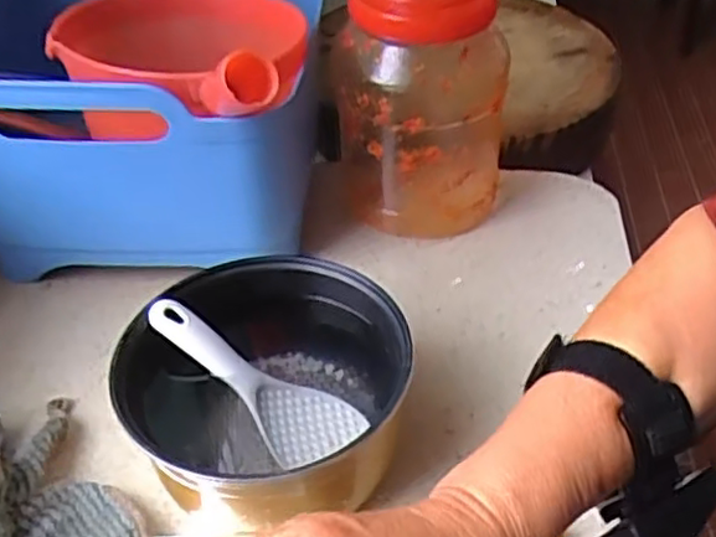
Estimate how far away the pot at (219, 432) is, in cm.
54.2
